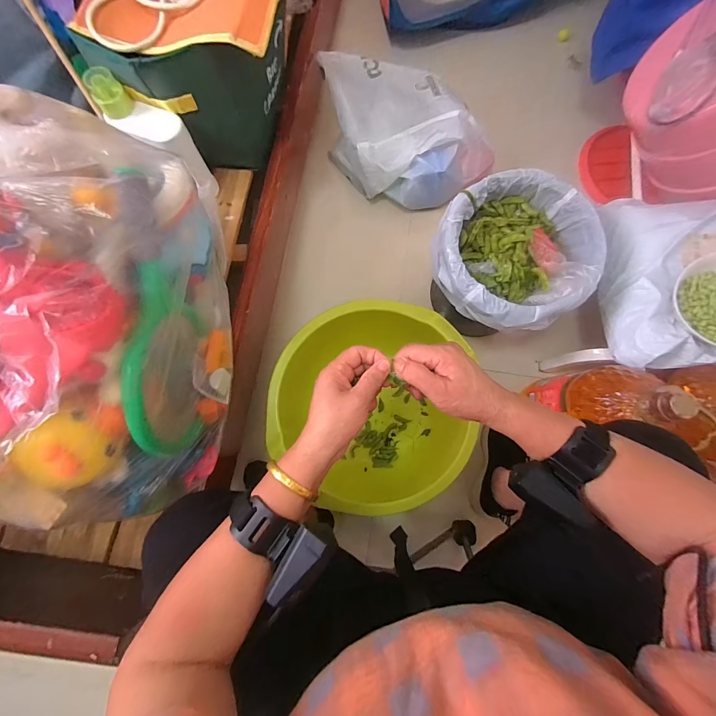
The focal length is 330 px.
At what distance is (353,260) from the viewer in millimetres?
913

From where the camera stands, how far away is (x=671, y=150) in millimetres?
714

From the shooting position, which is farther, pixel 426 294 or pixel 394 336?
pixel 426 294

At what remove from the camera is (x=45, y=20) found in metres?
0.517

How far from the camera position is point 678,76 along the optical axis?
562mm

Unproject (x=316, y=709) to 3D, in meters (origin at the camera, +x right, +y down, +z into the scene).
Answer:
(-0.029, 0.248, 0.235)

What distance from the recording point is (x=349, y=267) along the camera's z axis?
35.79 inches

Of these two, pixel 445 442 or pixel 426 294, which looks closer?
pixel 445 442

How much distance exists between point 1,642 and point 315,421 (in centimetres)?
41.3

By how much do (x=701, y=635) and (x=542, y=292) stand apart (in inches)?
19.89

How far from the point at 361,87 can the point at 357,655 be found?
1.048 meters

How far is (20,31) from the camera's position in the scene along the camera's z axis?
21.75 inches

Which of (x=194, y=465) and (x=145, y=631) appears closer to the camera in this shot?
(x=145, y=631)

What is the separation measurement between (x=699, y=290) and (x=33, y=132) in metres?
0.970

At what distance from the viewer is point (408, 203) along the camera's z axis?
85.5cm

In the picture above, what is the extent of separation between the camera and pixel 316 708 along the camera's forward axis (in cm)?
23.6

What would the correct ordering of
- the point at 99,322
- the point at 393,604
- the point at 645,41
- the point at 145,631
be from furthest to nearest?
the point at 645,41 > the point at 393,604 > the point at 99,322 > the point at 145,631

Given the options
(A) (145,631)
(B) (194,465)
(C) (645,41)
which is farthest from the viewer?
(C) (645,41)

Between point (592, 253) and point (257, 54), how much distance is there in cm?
64.7

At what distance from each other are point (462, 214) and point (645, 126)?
0.400 m

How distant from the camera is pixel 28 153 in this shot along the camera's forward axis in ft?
1.016

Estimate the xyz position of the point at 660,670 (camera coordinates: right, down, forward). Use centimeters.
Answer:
(19.0, 19.6, 21.0)

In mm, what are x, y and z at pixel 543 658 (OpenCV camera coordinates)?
(128, 206, 229)
